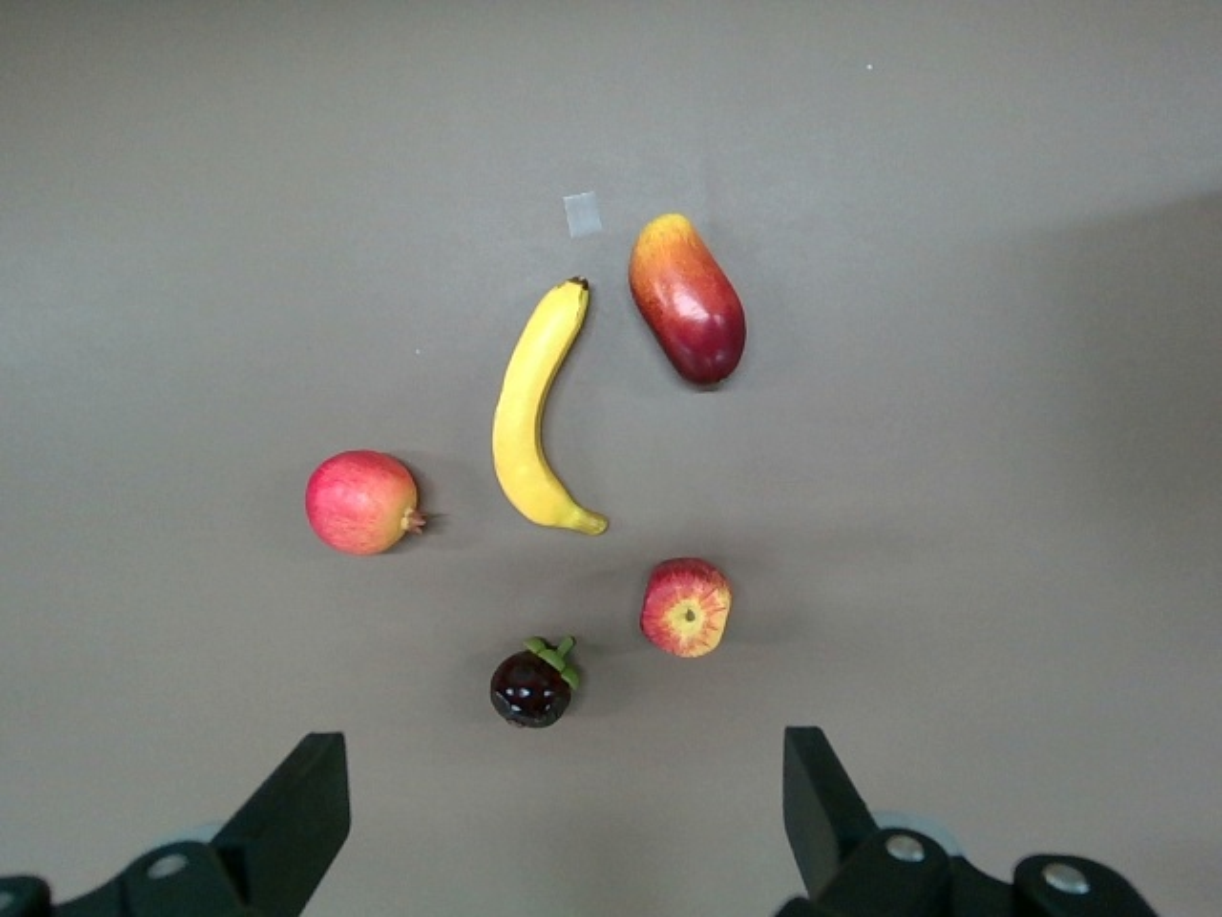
Q1. If you convert top-origin pixel y to y-up coordinates using y' = height - y, which has the smaller y', the dark mangosteen or the curved yellow banana?
A1. the dark mangosteen

Q2. If the red-yellow mango were exchanged with the pinkish-red pointed fruit at (365, 501), would the red-yellow mango have to travel rightward in the camera's view?
A2. no

Q3. Which way in the image should the pinkish-red pointed fruit at (365, 501) be dragged so it ends up nearer the red-yellow mango, left or right?
A3. right

